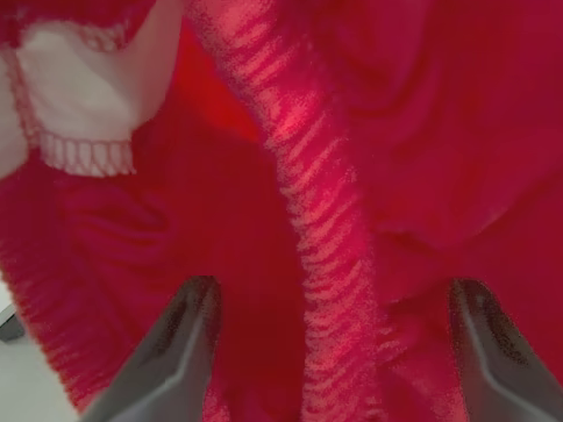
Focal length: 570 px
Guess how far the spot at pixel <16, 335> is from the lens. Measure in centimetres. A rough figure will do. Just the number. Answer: 94
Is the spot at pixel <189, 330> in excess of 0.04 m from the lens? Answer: Yep
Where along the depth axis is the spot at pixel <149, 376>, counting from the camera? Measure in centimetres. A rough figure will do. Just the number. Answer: 8
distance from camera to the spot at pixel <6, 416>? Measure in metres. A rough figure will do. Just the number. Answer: 0.80
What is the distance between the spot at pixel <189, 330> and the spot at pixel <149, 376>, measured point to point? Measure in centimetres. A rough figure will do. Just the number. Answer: 1
